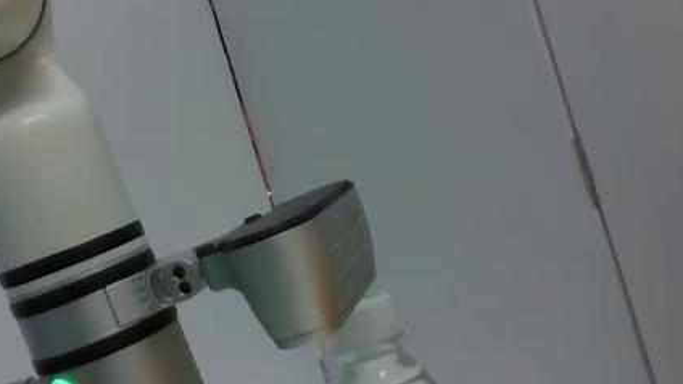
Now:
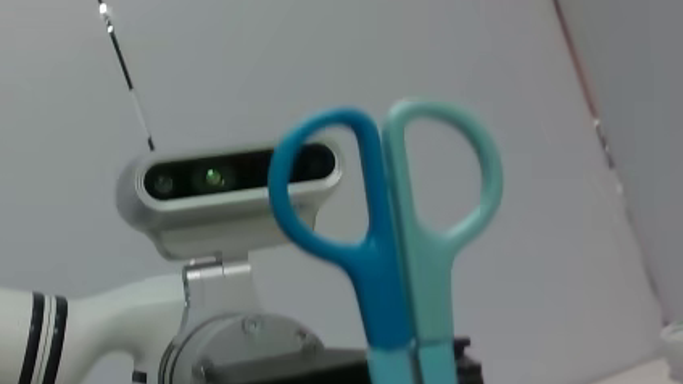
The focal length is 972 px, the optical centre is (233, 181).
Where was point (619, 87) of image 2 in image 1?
[288, 162]
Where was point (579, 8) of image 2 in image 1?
[254, 88]
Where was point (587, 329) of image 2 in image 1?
out of view
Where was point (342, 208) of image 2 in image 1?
hidden
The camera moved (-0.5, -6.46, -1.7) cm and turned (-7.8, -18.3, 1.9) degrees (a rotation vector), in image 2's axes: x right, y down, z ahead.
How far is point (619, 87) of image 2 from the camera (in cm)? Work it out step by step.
In image 1: (288, 162)
Lens distortion: small
With the camera's turn undone = (288, 162) rotated by (7.8, 18.3, -1.9) degrees = (617, 13)
Shift in y = 13 - 87 = -74 px
Pixels from centre = 13 - 181 = -168 px
Depth = (focal length × move down - pixels from centre × move ahead) / shift = (972 × (-6.46) - (-168) × (-1.7)) / (-74) = (-6279.12 - 285.6) / (-74) = -6564.72 / (-74) = 88.7 cm
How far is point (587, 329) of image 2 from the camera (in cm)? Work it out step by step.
In image 1: out of view, so can't triangulate
Estimated depth ≈ 92.8 cm
